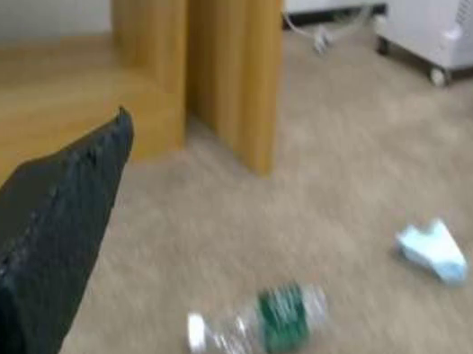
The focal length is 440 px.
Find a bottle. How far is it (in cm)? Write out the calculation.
Location: (274, 323)
Edge pixels: (190, 347), (326, 305)
Apparent span = sqrt((326 - 190)^2 + (347 - 305)^2) = 142 px
Actual span ≈ 14.5 cm
Distance from the camera = focal length * actual span / apparent span = 440 * 14.5 / 142 = 44.9 cm
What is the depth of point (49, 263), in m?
0.085
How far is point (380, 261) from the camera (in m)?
0.590
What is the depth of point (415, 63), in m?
1.291
